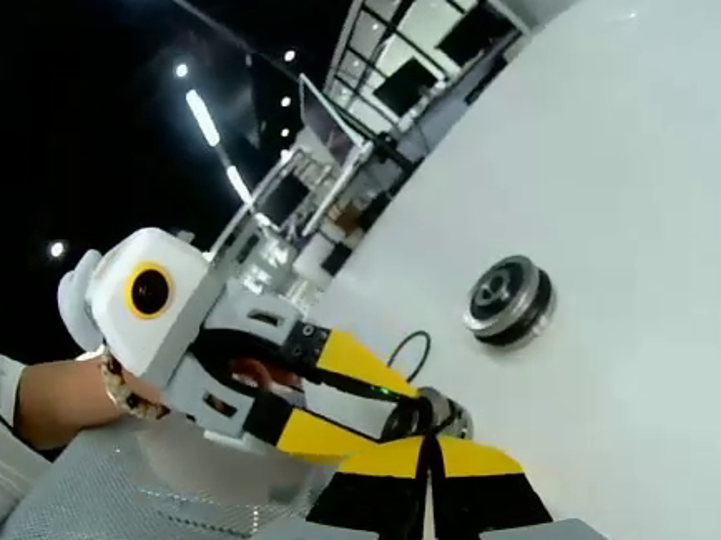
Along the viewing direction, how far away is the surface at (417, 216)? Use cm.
43.5 centimetres
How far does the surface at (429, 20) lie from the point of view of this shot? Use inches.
121.1 inches
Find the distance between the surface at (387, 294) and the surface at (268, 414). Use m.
0.208 metres
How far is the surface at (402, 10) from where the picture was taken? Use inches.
123.3 inches
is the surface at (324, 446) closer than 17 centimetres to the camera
yes
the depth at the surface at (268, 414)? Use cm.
14.4 centimetres
